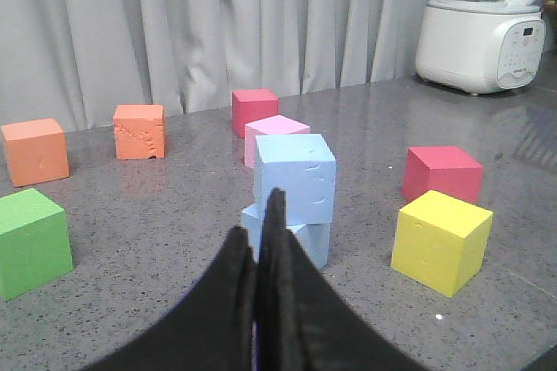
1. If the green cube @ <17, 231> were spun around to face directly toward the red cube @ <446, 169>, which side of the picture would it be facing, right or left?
right
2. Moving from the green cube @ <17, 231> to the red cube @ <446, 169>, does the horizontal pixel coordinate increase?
yes
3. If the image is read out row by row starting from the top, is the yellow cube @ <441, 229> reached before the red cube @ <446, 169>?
no
